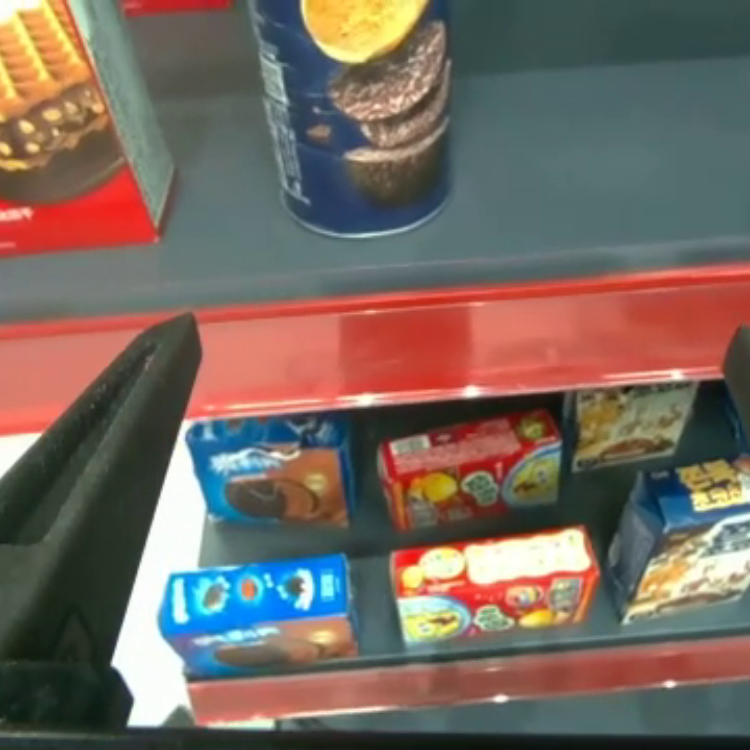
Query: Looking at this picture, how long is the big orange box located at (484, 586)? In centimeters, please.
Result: approximately 14.2 cm
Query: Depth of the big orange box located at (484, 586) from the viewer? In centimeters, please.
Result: approximately 46.6 cm
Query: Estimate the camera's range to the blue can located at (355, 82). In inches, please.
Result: approximately 7.8 in
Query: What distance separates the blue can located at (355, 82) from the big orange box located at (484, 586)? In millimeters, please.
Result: approximately 358 mm
